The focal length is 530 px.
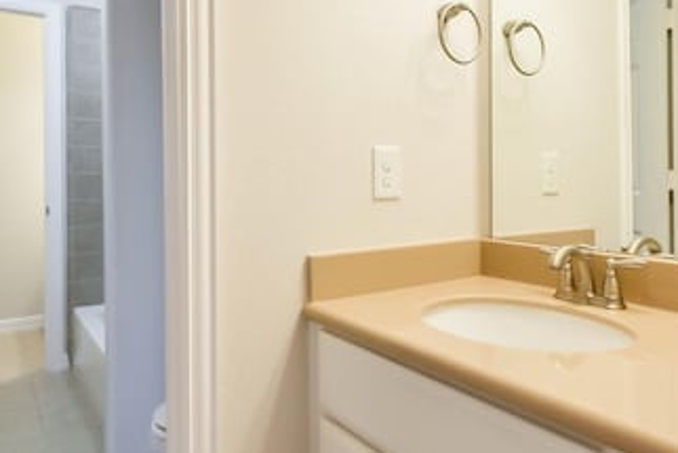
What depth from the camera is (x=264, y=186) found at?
1.02 m

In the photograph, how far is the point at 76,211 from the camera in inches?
122

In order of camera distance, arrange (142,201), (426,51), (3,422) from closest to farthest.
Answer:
(426,51)
(142,201)
(3,422)

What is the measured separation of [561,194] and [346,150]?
0.55m

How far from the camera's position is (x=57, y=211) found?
3.00 m

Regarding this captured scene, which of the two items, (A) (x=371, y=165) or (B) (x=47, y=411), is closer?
(A) (x=371, y=165)

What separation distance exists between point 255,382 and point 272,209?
33 cm

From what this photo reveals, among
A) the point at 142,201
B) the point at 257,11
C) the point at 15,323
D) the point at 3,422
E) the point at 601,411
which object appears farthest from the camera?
the point at 15,323

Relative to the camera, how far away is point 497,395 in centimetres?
66

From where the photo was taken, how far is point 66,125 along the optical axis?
117 inches

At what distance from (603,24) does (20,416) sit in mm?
2746

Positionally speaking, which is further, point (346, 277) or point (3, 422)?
point (3, 422)

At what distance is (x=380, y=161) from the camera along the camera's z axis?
45.0 inches

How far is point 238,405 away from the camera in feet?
3.45

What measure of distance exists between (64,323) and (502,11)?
284cm

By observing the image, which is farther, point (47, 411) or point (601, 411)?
point (47, 411)

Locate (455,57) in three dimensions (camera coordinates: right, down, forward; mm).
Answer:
(288, -414, 1240)

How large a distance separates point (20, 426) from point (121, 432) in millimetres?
847

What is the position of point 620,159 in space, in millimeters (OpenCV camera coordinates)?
(643, -157, 1160)

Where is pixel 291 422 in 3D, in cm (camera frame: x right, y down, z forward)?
(-9, 38, 110)

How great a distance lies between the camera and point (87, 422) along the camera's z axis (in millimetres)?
2458

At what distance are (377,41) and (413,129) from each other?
0.70 feet

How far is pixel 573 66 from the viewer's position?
122cm
